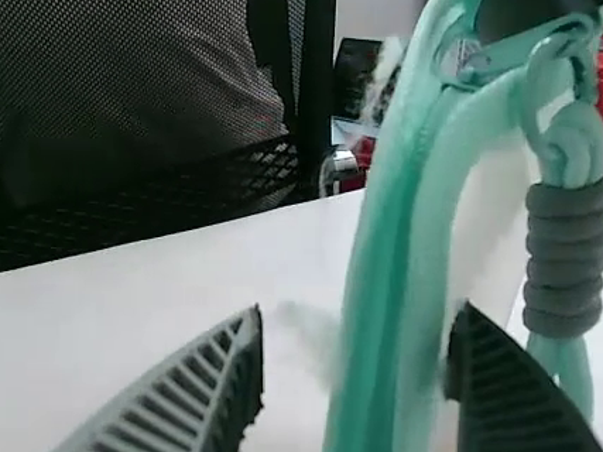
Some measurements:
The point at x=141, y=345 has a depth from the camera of 31.8 cm.
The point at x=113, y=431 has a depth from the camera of 9.1 cm.
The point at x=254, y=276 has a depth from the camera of 35.3 cm.
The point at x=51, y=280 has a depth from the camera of 35.2 cm.
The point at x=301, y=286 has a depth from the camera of 34.7 cm.
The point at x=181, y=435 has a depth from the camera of 9.2 cm.
